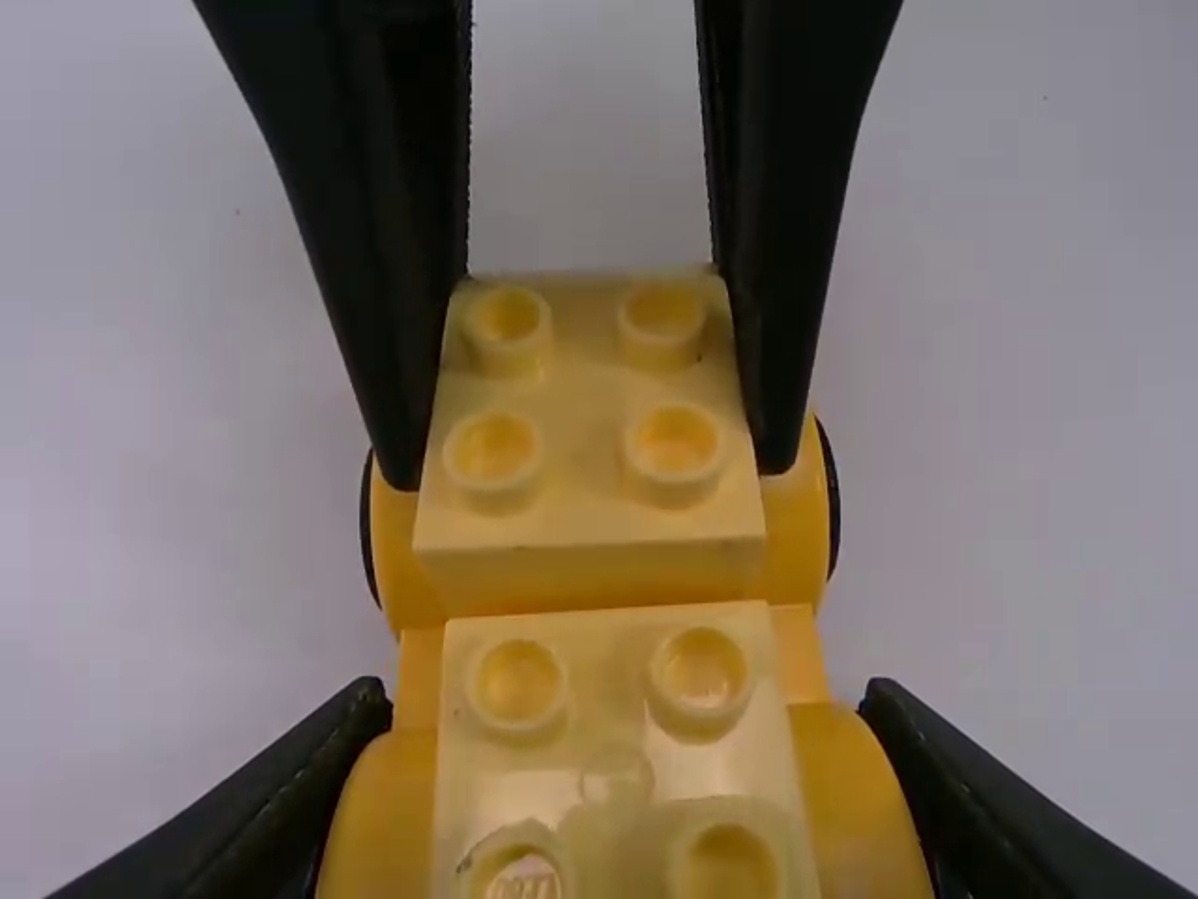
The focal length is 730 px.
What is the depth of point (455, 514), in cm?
7.3
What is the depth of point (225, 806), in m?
0.062
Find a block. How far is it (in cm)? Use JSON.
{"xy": [618, 750], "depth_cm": 6.7}
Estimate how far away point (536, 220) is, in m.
0.158
